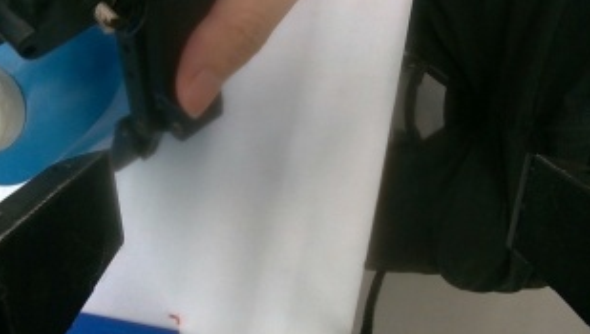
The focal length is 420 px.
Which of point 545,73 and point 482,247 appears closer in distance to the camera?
point 545,73

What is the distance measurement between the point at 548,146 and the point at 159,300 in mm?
384

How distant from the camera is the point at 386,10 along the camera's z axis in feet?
0.996

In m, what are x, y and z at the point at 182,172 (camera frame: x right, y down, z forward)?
(-0.089, 0.004, 0.322)

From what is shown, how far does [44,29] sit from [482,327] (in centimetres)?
117.7

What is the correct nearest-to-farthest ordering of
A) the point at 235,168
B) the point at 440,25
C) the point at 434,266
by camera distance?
1. the point at 235,168
2. the point at 440,25
3. the point at 434,266

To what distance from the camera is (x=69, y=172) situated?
0.077 meters

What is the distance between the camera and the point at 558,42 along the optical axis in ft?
1.258

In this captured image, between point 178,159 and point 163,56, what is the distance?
7.97 inches

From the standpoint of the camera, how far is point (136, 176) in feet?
1.058

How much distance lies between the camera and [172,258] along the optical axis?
0.334 m

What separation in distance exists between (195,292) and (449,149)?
30.4 centimetres

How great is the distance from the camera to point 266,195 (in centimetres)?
32.6

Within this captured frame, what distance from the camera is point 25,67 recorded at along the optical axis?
14.6 cm

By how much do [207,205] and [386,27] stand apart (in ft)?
0.631

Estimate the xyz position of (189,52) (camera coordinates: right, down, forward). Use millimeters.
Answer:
(-33, -35, 125)

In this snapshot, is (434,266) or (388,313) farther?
(388,313)

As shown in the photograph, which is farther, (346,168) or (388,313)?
(388,313)

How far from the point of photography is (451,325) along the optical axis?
1057mm

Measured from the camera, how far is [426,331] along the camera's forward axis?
1057 millimetres

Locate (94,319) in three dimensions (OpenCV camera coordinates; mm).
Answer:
(-165, 126, 335)

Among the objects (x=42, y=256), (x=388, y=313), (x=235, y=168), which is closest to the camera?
(x=42, y=256)

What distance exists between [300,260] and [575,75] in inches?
11.73
